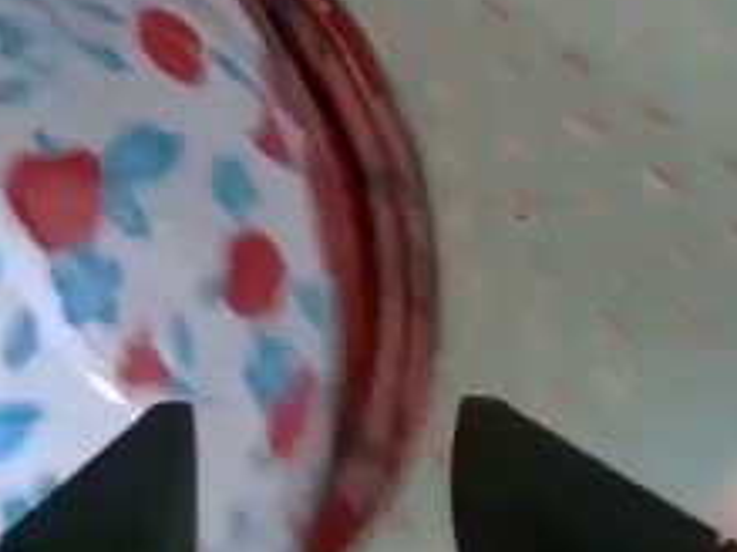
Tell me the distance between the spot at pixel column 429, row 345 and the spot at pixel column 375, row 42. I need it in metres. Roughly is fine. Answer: Approx. 0.06 m
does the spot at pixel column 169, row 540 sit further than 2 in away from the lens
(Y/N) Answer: Y
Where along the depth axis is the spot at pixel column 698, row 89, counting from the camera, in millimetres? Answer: Approx. 185 mm
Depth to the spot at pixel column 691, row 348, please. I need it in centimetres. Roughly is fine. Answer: Approx. 19 cm
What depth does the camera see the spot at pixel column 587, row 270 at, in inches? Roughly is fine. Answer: Approx. 8 in
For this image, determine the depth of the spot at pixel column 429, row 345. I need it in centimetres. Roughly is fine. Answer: Approx. 20 cm
